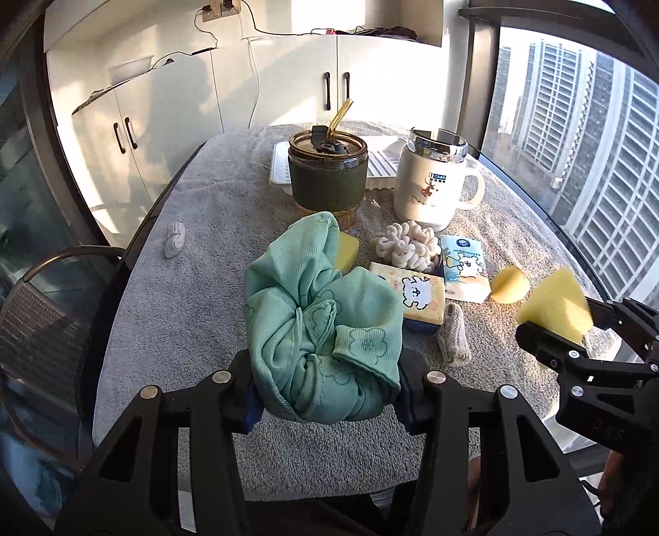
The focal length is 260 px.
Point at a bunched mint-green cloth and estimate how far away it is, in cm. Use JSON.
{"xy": [321, 325], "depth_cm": 9.1}
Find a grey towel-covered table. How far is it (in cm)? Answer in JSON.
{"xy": [173, 288], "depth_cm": 25.7}
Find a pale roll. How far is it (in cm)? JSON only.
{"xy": [175, 239], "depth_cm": 28.4}
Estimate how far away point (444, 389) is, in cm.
6.8
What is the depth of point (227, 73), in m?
0.570
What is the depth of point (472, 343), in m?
0.206
